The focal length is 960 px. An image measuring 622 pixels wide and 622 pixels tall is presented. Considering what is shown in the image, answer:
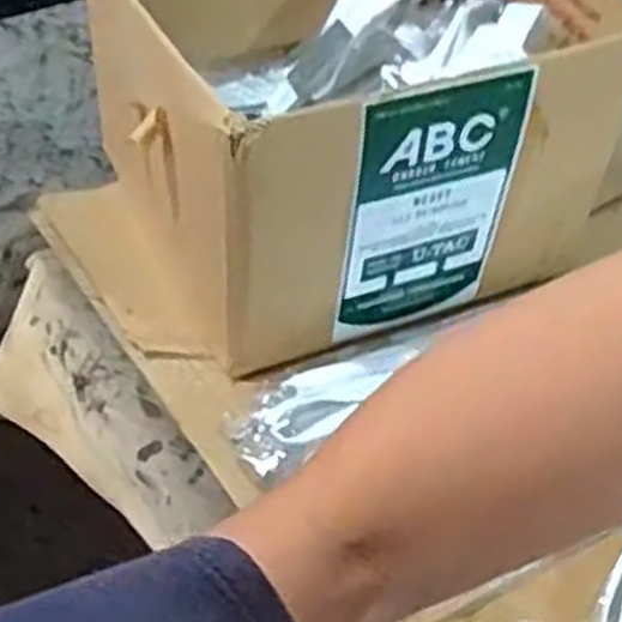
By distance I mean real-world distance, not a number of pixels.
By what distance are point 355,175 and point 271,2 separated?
356 millimetres

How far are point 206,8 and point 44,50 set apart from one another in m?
0.294

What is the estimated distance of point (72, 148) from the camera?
39.79 inches

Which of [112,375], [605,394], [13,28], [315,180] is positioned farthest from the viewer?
[13,28]

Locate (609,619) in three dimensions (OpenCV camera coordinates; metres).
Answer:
(0.199, 0.205, 0.625)

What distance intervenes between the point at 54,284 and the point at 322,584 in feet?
2.051

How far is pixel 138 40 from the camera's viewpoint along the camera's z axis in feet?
2.379

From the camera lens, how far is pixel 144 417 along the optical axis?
0.756 meters

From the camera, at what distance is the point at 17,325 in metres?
0.865

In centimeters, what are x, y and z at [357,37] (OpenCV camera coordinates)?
(4.2, -24.4, 90.1)

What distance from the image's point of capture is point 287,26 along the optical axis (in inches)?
38.61

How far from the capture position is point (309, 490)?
28.4 cm

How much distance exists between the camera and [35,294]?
855 millimetres

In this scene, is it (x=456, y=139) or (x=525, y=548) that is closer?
(x=525, y=548)

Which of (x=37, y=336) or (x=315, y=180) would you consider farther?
(x=37, y=336)

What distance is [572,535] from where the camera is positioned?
27.1cm

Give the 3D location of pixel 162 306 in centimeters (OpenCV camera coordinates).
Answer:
(-12.7, -0.3, 82.8)

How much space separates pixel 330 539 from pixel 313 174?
0.421 m

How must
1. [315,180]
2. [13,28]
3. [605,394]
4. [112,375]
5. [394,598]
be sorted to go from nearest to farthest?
[605,394], [394,598], [315,180], [112,375], [13,28]

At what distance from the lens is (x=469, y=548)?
271 millimetres

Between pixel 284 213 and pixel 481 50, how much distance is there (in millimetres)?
246

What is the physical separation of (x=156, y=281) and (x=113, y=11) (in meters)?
0.216

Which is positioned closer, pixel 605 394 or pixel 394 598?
pixel 605 394
